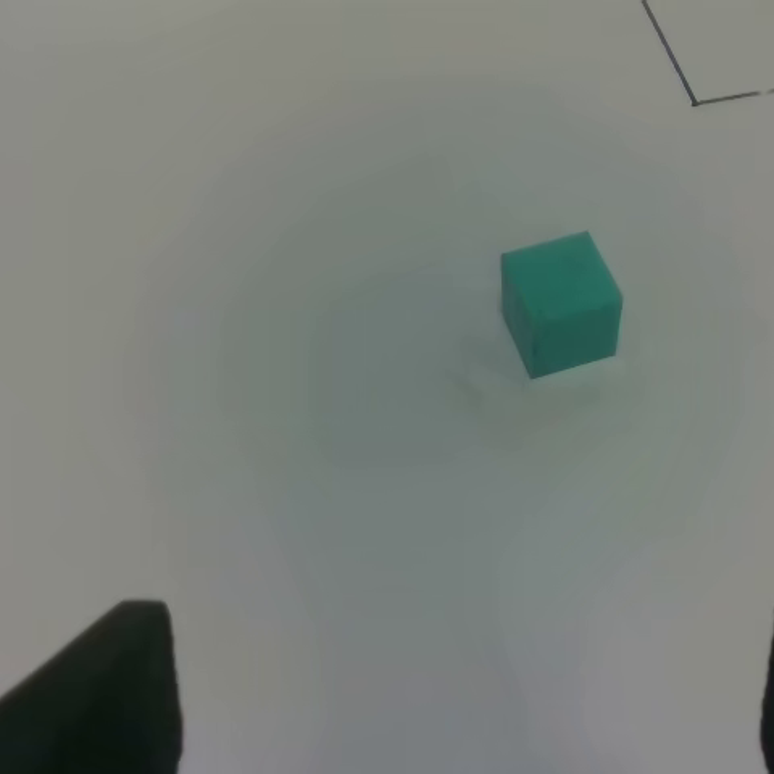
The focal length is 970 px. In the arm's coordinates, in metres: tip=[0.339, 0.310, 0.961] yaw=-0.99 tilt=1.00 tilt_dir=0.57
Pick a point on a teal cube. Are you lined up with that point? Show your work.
Teal cube: at (561, 302)
Where the gripper would land, going straight down: below the image
Error right in the image ≈ 0.045 m
Error up in the image ≈ 0.205 m
Image right, in the arm's axes = (cos(yaw), sin(yaw)) = (cos(-0.99), sin(-0.99)) = (0.549, -0.836)
Image up, in the arm's axes = (-sin(yaw), cos(yaw)) = (0.836, 0.549)
Move = error right × image right + error up × image up = 0.045 × (0.549, -0.836) + 0.205 × (0.836, 0.549) = (0.196, 0.075) m
New position = tip + move = (0.339, 0.310) + (0.196, 0.075) = (0.535, 0.385) m
Length of the move = √(0.196² + 0.075²) = 0.210 m
Lined up (within 0.02 m)? 0.210 ≥ 0.02, so no
